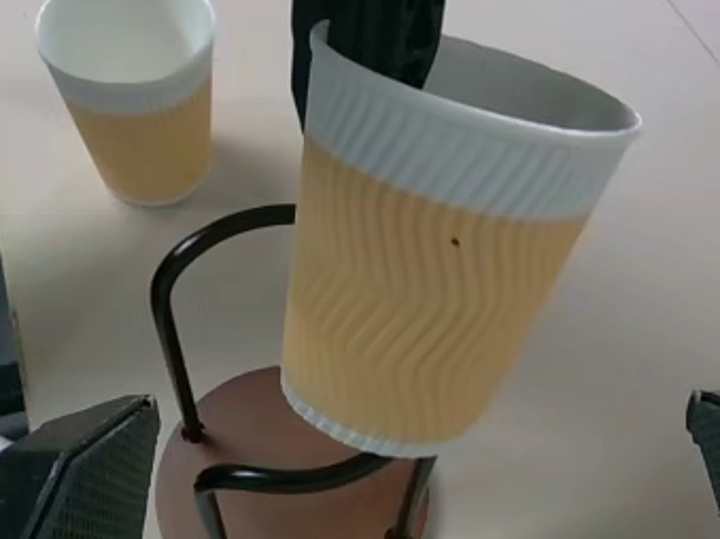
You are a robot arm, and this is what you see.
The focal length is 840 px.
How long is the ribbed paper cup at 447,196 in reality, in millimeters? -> about 98 mm
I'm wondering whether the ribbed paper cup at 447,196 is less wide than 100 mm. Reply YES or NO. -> YES
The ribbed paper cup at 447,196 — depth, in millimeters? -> about 161 mm
